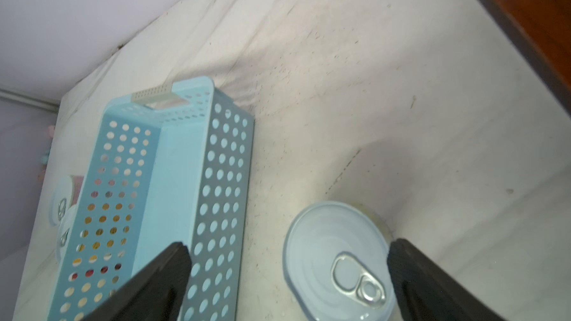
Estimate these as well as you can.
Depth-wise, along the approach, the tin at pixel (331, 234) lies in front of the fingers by 3.9 cm.
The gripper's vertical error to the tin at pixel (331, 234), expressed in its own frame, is 3.8 cm down.
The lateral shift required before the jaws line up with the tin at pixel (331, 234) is 3.0 cm to the right.
